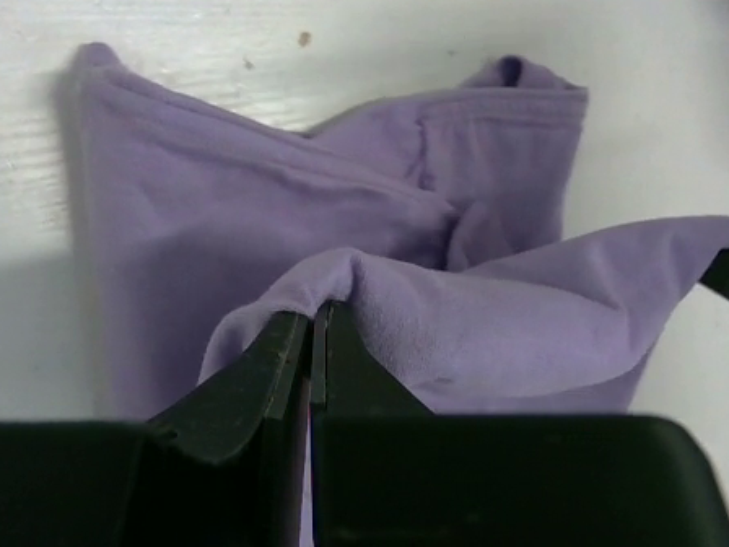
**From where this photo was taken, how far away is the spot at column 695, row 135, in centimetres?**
~36.9 centimetres.

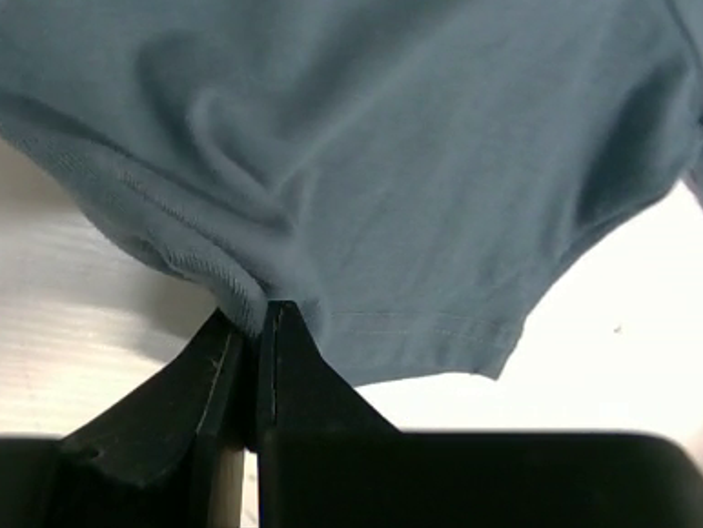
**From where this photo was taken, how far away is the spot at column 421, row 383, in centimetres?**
~23.3 centimetres.

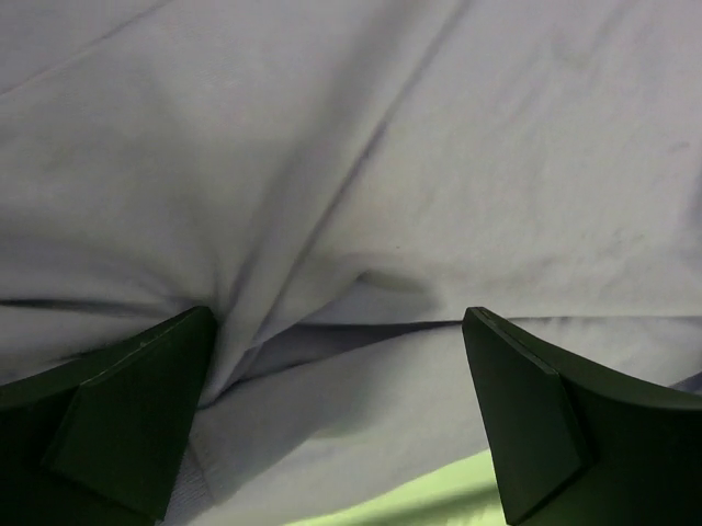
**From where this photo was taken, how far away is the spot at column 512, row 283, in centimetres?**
~20.2 centimetres.

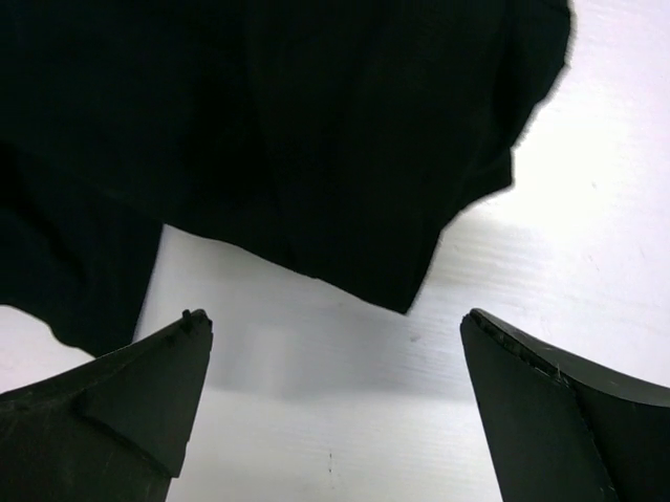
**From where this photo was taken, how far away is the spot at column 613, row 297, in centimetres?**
~18.6 centimetres.

